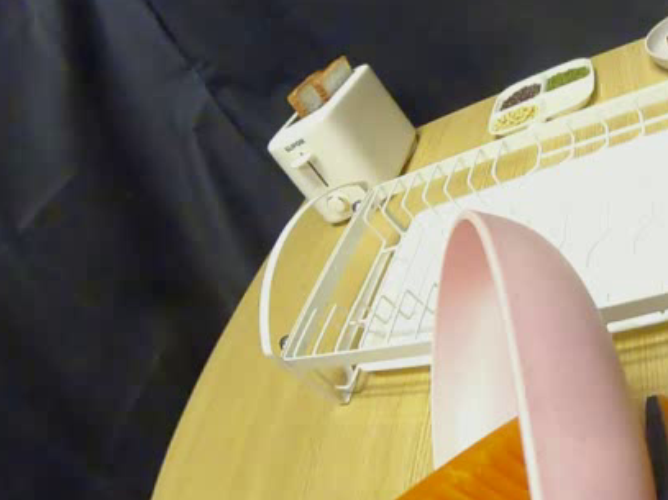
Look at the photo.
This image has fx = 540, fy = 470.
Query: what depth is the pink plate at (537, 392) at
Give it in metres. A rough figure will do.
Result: roughly 0.09 metres
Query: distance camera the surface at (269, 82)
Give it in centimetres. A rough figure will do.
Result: roughly 109 centimetres
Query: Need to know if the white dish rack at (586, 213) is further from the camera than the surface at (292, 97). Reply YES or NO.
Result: NO
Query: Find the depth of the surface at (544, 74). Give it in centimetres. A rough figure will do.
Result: roughly 77 centimetres
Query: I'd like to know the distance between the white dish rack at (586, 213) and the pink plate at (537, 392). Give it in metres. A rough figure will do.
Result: roughly 0.39 metres
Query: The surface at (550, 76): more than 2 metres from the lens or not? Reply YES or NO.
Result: NO
